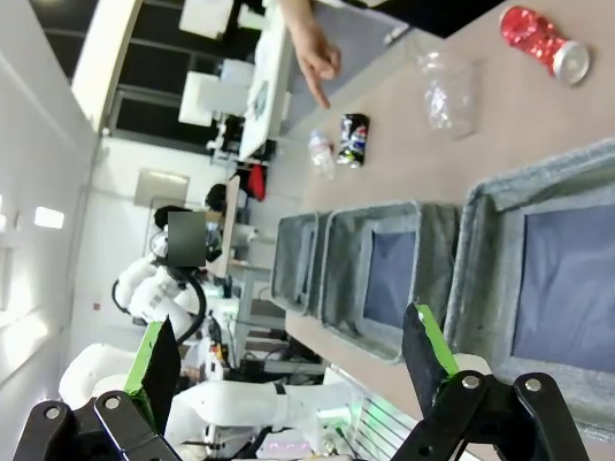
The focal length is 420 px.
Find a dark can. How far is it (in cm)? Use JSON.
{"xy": [355, 124], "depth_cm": 87.4}
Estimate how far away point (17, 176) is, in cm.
310.1
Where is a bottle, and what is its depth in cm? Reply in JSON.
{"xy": [320, 150], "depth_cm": 103.6}
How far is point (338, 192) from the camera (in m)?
0.969
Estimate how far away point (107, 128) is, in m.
5.506
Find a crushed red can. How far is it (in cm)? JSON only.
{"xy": [527, 30], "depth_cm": 38.7}
